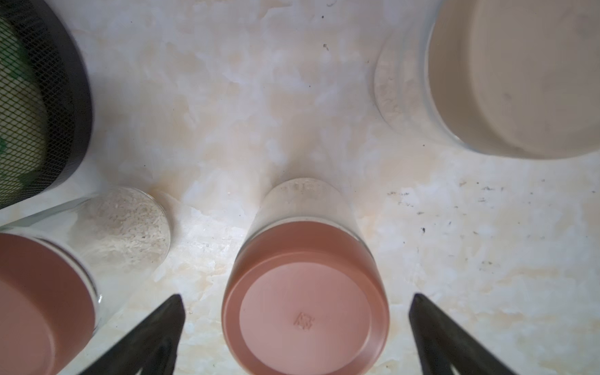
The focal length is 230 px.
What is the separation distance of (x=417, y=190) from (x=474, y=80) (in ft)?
0.47

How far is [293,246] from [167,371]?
0.06 m

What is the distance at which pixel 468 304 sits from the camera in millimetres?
244

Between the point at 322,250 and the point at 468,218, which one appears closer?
the point at 322,250

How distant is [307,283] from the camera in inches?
4.16

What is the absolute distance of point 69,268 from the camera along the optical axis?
0.12m

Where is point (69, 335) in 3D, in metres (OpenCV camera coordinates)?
(-0.117, 0.070, 0.116)

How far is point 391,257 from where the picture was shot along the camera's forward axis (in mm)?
231

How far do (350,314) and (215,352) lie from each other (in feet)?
0.76

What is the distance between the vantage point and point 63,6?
175mm

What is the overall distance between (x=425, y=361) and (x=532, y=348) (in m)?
0.28

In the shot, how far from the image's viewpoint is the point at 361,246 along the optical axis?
121mm

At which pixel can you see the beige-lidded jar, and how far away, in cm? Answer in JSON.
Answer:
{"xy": [530, 66], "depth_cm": 8.1}

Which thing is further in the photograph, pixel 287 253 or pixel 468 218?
pixel 468 218

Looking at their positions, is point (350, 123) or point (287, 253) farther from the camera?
point (350, 123)

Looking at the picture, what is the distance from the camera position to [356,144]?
201mm

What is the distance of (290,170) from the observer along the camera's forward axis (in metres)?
0.21

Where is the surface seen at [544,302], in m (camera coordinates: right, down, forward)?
(0.250, 0.110, 0.242)
